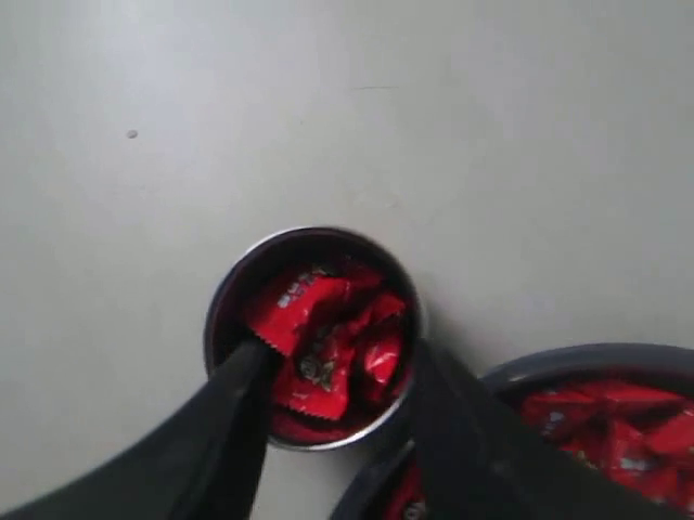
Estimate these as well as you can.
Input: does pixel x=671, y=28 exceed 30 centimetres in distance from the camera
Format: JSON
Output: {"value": false}
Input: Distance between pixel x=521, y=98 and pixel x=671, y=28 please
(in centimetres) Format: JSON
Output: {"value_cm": 7.1}
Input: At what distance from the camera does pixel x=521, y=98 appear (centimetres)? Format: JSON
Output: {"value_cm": 24.0}
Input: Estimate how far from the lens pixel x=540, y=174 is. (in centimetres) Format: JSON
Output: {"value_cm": 23.6}
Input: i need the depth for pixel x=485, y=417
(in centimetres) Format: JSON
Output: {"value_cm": 8.5}
